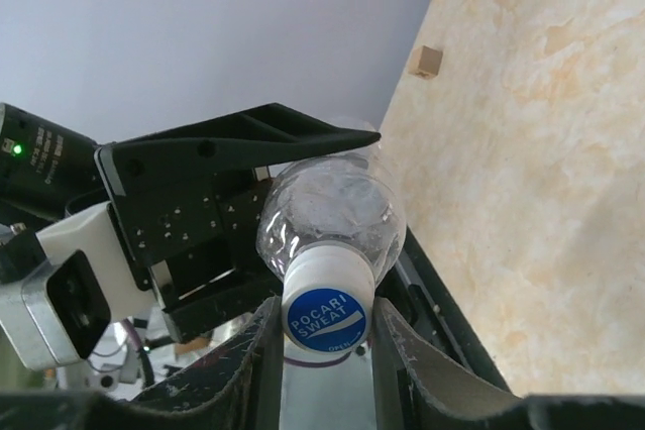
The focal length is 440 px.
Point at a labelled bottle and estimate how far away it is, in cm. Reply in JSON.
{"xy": [334, 224], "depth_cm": 16.4}
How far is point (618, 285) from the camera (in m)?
0.272
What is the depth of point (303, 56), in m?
0.701
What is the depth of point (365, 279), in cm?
14.0
